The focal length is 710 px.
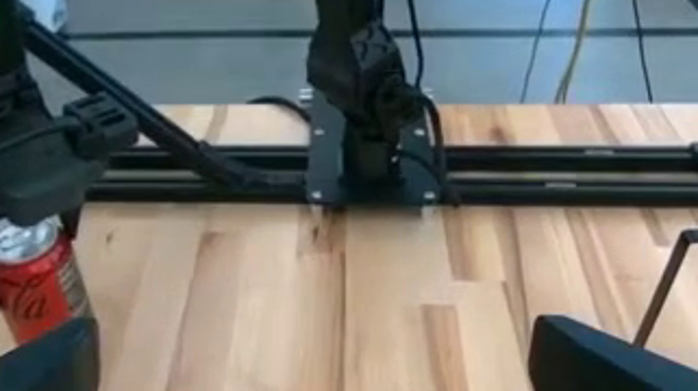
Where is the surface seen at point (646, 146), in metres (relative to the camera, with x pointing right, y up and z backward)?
(0.301, 0.049, -0.763)

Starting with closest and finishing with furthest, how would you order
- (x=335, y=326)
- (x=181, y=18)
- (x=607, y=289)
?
(x=335, y=326)
(x=607, y=289)
(x=181, y=18)

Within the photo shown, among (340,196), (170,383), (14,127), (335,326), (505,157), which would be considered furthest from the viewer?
(505,157)

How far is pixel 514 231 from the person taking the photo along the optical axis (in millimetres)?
684

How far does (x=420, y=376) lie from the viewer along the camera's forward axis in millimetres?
548

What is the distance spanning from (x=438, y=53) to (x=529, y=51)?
1.104ft

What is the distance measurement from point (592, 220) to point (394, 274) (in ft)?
0.670

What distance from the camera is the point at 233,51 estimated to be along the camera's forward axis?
2.759m

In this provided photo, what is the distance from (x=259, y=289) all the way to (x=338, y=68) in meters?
0.207

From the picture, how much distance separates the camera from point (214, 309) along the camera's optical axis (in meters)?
0.595

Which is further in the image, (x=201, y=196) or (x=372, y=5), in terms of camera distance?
(x=201, y=196)

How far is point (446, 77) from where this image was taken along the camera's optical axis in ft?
8.488

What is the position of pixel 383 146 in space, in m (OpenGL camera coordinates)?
(0.031, 0.046, -0.681)

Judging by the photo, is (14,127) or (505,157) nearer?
(14,127)

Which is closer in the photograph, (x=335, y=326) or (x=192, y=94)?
(x=335, y=326)

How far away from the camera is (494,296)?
2.022 ft

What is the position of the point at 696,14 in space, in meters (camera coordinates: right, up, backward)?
(1.361, 0.715, -2.992)

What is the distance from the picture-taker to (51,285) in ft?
1.585

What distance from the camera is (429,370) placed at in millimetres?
554

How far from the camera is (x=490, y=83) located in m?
2.562

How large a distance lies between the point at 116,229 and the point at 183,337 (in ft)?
0.532

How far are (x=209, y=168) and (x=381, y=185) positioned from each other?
16.9 centimetres

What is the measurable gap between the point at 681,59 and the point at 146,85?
194.5 cm
